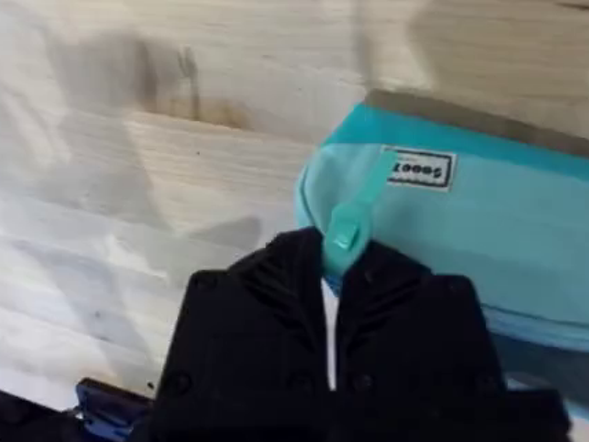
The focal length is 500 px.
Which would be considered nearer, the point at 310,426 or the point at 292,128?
the point at 310,426

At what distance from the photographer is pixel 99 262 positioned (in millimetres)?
425

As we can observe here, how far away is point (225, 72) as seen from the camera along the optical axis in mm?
301

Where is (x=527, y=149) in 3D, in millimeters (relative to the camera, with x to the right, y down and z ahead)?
(104, -32, 217)

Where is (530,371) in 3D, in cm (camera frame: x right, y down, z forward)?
(9.6, 6.1, 20.0)

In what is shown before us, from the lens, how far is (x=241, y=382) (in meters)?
0.13

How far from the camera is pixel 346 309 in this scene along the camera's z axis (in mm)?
158

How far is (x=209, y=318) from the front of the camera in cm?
15.5

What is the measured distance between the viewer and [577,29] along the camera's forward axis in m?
0.22

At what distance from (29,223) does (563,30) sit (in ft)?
1.36

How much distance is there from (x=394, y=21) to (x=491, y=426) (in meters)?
0.21

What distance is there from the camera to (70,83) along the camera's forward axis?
34.8 centimetres

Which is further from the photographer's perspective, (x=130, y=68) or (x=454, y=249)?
(x=130, y=68)

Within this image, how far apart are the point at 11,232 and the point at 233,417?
40.6 centimetres

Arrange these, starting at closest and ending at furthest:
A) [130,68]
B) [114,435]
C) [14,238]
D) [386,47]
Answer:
[386,47], [130,68], [14,238], [114,435]

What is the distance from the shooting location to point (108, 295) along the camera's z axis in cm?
44.3

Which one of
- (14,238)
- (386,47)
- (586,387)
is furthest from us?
(14,238)

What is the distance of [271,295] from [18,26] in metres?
0.29

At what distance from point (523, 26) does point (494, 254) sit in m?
0.11

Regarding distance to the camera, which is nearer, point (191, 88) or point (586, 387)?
point (586, 387)

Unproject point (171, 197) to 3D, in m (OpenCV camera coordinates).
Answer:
(-0.087, -0.017, 0.364)

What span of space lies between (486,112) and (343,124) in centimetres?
8.5

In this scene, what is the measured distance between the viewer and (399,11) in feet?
0.82
